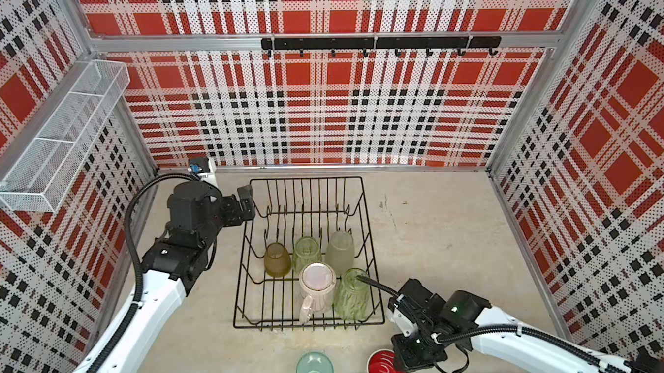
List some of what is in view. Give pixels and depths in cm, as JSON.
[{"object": "teal glass cup", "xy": [314, 371], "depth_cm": 81.6}]
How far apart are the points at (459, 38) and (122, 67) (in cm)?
84.2
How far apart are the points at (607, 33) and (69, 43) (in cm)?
124.0
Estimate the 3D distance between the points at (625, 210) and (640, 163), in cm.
10.1
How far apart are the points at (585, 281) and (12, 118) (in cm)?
130.1
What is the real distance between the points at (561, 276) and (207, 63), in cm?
110.8
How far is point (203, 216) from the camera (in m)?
0.59
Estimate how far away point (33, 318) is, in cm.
74.1
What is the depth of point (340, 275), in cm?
79.4
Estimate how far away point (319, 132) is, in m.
1.19
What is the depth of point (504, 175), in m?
1.22
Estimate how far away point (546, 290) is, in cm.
100.3
